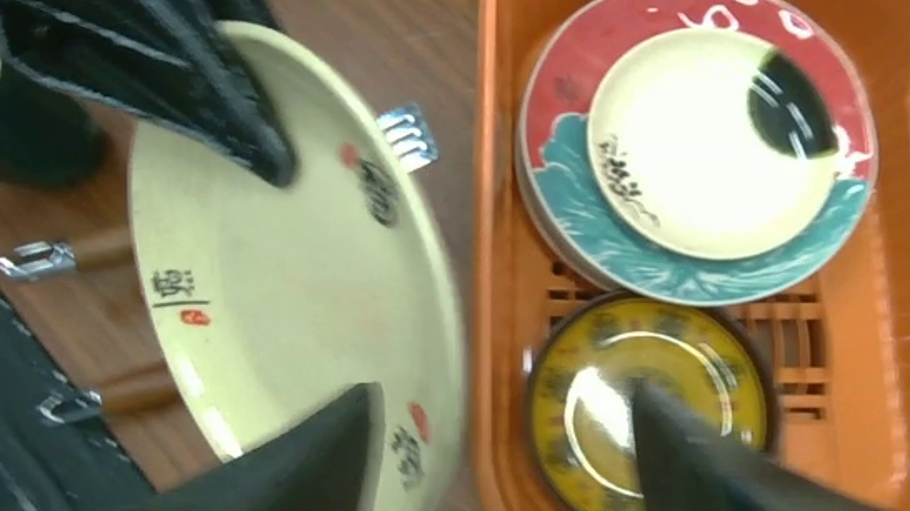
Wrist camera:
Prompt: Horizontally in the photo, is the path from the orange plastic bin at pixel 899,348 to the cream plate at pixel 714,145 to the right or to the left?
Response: Left

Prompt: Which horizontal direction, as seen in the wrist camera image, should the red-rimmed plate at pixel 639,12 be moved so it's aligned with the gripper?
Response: Left

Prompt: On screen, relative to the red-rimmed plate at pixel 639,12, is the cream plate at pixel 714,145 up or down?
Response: Down

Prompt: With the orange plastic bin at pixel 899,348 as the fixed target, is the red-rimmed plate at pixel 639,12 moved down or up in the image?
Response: Down

